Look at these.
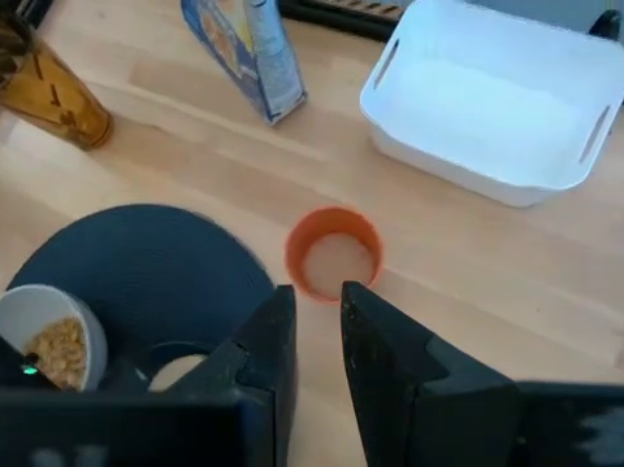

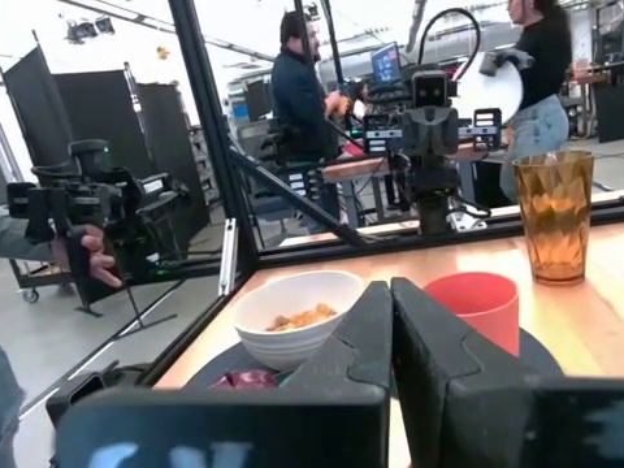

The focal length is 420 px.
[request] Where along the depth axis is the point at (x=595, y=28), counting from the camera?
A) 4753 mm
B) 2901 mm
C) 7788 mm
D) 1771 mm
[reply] A
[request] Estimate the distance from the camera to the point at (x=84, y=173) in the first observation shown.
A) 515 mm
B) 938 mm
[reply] A
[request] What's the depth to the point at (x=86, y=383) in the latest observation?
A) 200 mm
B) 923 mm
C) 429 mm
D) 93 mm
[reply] C
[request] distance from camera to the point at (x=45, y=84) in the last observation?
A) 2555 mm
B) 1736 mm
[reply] A
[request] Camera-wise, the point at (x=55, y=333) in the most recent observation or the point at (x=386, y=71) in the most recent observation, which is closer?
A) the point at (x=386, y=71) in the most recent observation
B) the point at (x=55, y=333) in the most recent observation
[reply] B
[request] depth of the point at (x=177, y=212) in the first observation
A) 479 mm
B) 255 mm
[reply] A
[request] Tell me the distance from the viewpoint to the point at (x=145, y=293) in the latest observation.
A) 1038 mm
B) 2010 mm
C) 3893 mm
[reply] C
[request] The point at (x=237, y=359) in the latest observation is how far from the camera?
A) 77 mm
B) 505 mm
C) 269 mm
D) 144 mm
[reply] B
